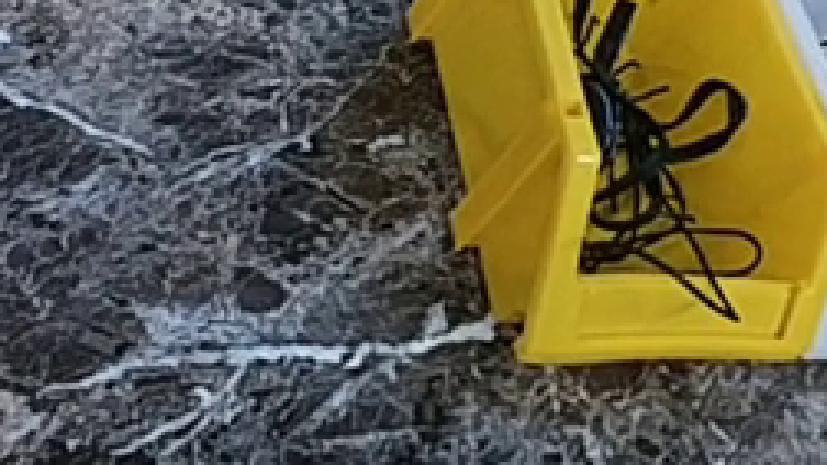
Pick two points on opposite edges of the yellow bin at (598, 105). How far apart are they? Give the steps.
Actual size ≈ 12.7 cm
Endpoints: (457, 136), (798, 62)
Size in the image = √((798 − 457)² + (136 − 62)²) = 349 px
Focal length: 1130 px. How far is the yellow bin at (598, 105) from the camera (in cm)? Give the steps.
Depth = focal length × actual size ÷ size in the image = 1130 × 12.7 ÷ 349 = 41.1 cm
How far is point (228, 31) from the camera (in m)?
0.37
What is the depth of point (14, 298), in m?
0.28
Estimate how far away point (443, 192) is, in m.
0.39
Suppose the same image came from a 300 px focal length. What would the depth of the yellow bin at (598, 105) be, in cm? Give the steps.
Depth = focal length × actual size ÷ size in the image = 300 × 12.7 ÷ 349 = 10.9 cm
